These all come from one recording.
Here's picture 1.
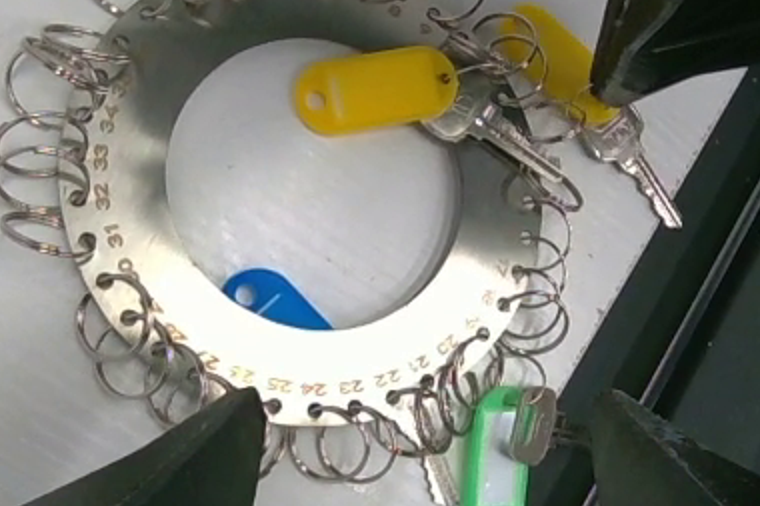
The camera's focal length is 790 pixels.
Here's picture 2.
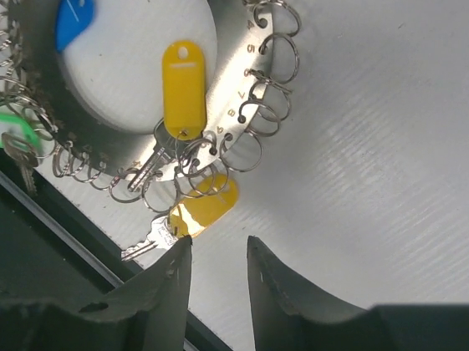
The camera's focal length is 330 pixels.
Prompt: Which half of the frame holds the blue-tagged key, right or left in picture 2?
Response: left

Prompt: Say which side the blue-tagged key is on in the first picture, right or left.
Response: left

